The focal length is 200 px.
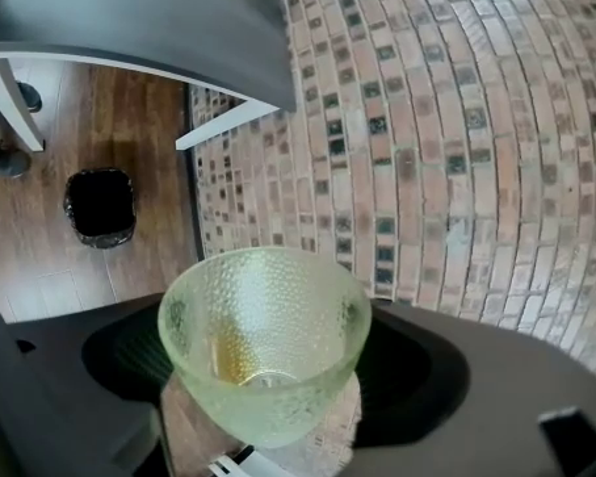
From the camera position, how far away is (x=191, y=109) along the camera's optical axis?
85.9cm

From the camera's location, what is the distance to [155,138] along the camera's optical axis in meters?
0.775

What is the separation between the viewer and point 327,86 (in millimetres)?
476

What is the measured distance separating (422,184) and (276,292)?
0.490m

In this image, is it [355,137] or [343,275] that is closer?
[343,275]

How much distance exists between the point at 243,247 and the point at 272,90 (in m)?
0.634

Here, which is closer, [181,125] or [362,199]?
[362,199]

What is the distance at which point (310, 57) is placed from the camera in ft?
1.522

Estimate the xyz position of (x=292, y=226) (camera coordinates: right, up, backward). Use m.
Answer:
(-0.020, 0.040, -0.685)

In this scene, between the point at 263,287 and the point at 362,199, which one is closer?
the point at 263,287

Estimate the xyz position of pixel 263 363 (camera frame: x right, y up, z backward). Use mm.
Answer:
(-19, -78, -116)

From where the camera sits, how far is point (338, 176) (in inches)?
21.72

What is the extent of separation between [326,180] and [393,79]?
1.094 ft

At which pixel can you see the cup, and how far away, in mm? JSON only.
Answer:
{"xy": [267, 339], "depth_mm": 112}

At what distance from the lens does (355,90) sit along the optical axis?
444 mm

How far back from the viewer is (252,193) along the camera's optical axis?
0.745 m

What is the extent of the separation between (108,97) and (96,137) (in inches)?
8.55

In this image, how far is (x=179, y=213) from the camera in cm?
96.7

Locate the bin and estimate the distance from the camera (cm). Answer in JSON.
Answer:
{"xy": [101, 208], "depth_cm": 52.1}
